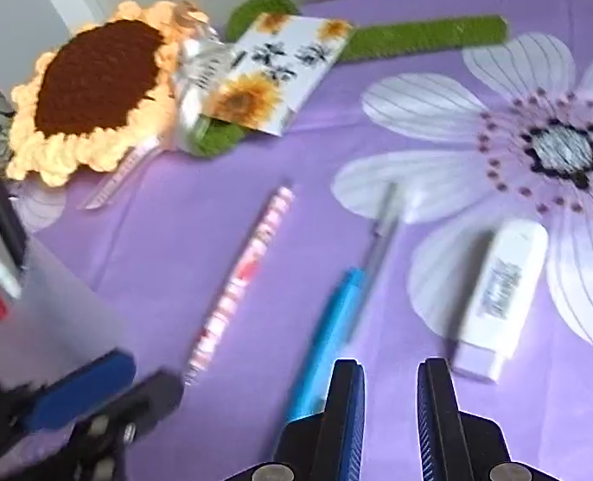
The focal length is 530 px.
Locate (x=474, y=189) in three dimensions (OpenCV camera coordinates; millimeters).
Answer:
(95, -28, 276)

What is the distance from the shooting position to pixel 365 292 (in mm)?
262

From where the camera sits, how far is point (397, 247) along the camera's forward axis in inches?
10.73

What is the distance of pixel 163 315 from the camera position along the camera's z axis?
0.998ft

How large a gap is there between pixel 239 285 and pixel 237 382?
0.055 meters

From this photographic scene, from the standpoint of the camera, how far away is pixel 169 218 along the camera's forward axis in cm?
35.1

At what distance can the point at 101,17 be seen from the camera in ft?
2.415

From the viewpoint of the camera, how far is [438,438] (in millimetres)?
85

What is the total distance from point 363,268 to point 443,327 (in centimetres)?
5.5

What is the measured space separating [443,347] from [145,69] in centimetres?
30.9

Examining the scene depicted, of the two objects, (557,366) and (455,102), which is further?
(455,102)

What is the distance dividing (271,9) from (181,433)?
34.8cm

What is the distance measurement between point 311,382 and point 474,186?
136mm

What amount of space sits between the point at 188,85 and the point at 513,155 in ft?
0.695

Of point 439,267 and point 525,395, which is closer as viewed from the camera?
point 525,395

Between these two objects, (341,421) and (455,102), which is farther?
(455,102)

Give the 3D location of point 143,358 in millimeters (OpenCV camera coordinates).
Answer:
(-88, 66, 291)

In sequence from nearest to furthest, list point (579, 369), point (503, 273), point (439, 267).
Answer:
point (579, 369)
point (503, 273)
point (439, 267)

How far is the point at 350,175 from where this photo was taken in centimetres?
31.4

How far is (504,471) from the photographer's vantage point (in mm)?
73

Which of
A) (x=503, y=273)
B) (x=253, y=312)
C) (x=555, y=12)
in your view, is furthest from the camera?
(x=555, y=12)

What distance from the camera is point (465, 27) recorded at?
0.336m

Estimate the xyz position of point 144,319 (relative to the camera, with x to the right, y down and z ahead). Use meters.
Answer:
(-0.092, 0.046, 0.308)
